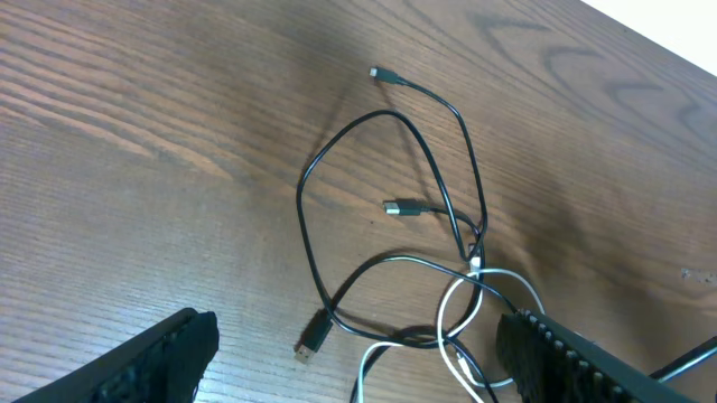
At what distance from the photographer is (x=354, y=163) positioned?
33.7cm

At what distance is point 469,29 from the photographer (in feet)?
1.313

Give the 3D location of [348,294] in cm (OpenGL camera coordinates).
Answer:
(-1.1, -8.2, -32.0)

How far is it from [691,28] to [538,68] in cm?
23.8

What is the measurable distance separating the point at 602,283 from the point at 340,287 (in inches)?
12.29

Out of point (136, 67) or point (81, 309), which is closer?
point (81, 309)

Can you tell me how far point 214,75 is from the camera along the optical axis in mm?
307

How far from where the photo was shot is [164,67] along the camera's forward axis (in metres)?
0.295

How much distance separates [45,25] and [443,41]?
0.347 metres

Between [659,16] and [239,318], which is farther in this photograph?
[659,16]

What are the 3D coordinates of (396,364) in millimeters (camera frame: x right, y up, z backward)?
(31, -146, -325)

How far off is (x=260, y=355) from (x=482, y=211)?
0.818ft

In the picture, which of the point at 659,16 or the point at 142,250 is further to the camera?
the point at 659,16

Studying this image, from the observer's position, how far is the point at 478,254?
1.199 feet

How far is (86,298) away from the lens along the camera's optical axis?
259mm

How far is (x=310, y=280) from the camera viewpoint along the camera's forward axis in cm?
31.1

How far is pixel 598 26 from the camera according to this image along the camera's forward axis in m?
0.469

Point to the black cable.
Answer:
[309,168]
